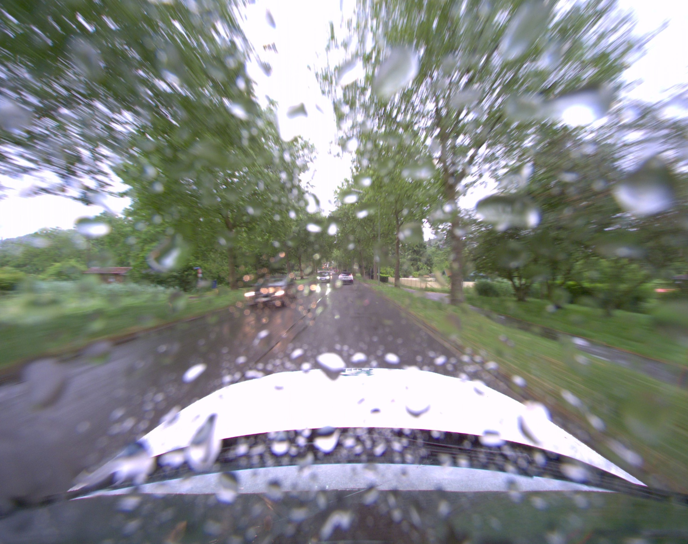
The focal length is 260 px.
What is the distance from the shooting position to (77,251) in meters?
52.2

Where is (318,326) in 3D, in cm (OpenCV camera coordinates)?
(-86, 156, 734)

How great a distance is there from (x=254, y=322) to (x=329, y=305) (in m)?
3.40

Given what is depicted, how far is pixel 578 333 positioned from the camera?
11125mm

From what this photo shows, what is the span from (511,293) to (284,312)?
1041 inches

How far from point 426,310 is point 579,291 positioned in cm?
2121

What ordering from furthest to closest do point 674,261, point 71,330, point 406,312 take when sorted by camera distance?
point 674,261 → point 406,312 → point 71,330

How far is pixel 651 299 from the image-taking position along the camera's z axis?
64.9 feet

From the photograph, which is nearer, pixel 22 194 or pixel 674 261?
pixel 22 194

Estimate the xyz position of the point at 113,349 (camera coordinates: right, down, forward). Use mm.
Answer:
(-5517, 1829, 6026)

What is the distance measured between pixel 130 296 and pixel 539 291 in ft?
127

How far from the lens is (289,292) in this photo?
41.0 feet

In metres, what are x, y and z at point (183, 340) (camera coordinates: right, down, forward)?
(-3.88, 1.62, 6.03)

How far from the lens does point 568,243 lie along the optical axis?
692 inches

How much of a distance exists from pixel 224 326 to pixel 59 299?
22.3 metres

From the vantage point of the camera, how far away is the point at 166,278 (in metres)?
31.5

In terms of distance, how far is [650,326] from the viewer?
1203 centimetres

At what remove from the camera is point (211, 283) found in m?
33.4

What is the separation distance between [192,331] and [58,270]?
36471 millimetres

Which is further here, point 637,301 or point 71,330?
point 637,301

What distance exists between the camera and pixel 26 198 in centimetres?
1045

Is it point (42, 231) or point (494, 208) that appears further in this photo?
point (42, 231)

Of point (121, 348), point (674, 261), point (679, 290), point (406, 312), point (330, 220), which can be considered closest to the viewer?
point (121, 348)
